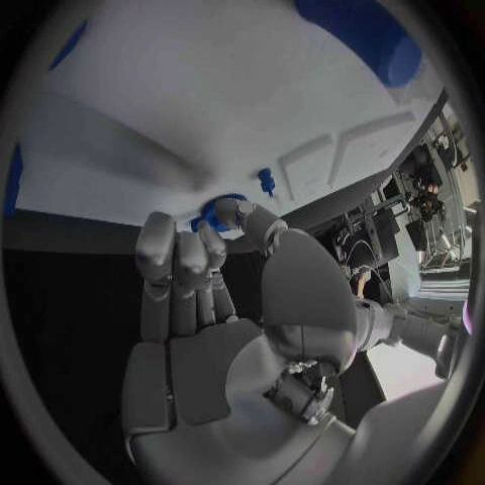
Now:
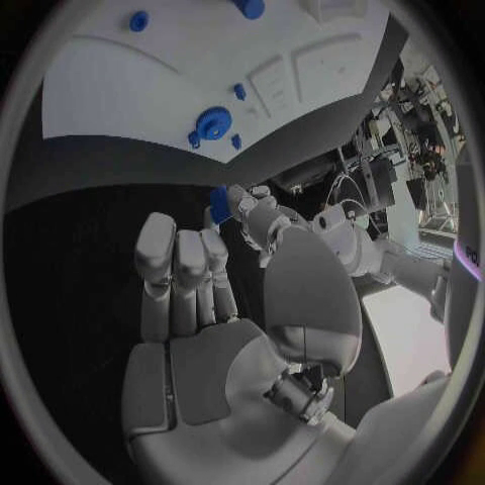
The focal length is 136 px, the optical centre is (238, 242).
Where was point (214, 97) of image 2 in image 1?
[231, 183]
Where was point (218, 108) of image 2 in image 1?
[234, 195]
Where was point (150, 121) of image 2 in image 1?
[138, 207]
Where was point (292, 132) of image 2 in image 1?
[309, 209]
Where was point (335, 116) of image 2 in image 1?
[355, 190]
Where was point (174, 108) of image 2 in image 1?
[172, 194]
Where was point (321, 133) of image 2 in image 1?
[336, 205]
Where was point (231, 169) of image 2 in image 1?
[238, 241]
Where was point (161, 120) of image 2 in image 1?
[153, 206]
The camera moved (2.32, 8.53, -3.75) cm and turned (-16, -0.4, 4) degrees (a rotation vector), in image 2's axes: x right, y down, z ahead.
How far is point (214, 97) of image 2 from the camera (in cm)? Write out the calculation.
Same point in image 1: (231, 183)
Lens distortion: too large to triangulate
Estimated depth ≈ 15.2 cm
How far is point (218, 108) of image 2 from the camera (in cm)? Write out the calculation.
Same point in image 1: (234, 195)
Lens distortion: too large to triangulate
Estimated depth ≈ 17.2 cm
